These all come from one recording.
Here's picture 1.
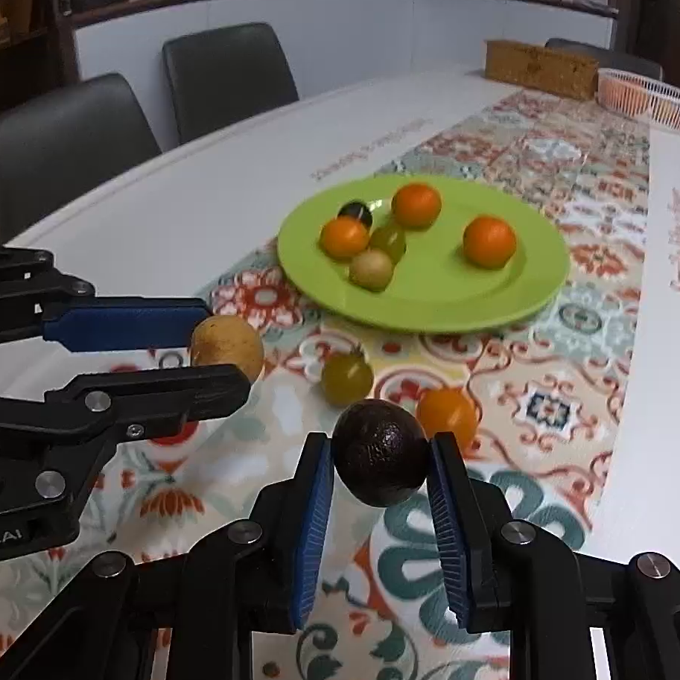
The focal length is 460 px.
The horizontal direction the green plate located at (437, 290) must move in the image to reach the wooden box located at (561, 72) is right.
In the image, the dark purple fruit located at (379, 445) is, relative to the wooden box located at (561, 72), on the left.
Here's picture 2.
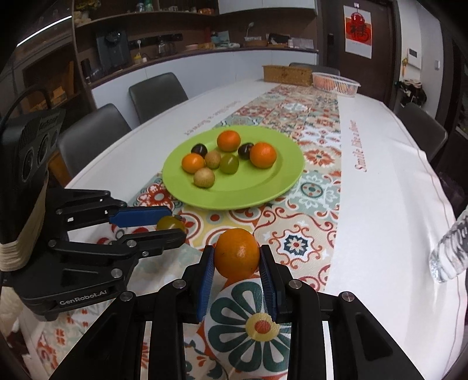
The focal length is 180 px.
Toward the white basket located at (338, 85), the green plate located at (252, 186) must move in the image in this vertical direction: up.
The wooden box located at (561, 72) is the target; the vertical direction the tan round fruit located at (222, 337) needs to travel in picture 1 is up.
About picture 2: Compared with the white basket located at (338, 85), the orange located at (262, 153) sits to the left in the photo.
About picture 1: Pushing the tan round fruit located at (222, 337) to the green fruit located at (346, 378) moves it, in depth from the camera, farther
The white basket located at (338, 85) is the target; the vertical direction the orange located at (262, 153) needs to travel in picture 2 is up.
